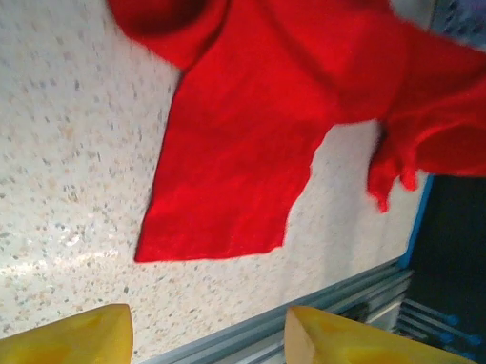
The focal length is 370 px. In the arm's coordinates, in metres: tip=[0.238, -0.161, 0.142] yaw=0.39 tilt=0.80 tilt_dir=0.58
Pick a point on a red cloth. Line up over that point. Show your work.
Red cloth: pixel (292, 50)
Where the gripper would land: (20, 197)
Error right in the picture ~ 0.192 m
Error up in the picture ~ 0.069 m
Picture right, in the arm's axes = (cos(yaw), sin(yaw)) = (cos(0.39), sin(0.39)) = (0.925, 0.380)
Picture up, in the arm's axes = (-sin(yaw), cos(yaw)) = (-0.380, 0.925)
Move = error right * picture right + error up * picture up = 0.192 * (0.925, 0.380) + 0.069 * (-0.380, 0.925) = (0.151, 0.137) m
New position = tip + move = (0.238, -0.161) + (0.151, 0.137) = (0.389, -0.024) m
Distance to move = sqrt(0.151**2 + 0.137**2) = 0.204 m
Lined up before the move (within 0.02 m)? 0.204 >= 0.02, so no
